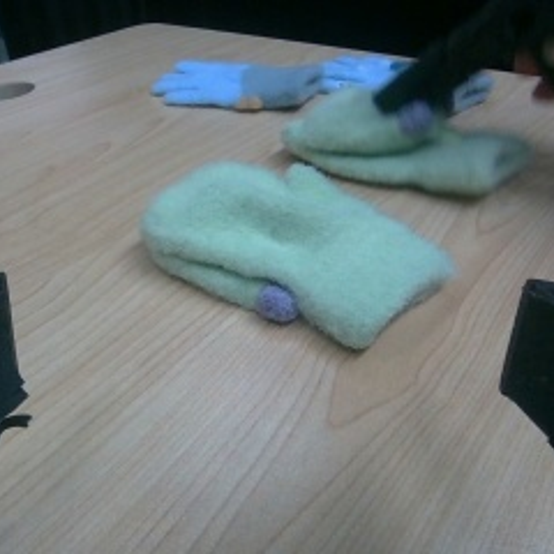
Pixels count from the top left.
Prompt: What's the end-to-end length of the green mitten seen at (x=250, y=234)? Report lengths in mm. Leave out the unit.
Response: 103

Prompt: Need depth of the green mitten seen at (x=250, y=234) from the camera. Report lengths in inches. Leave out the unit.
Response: 8

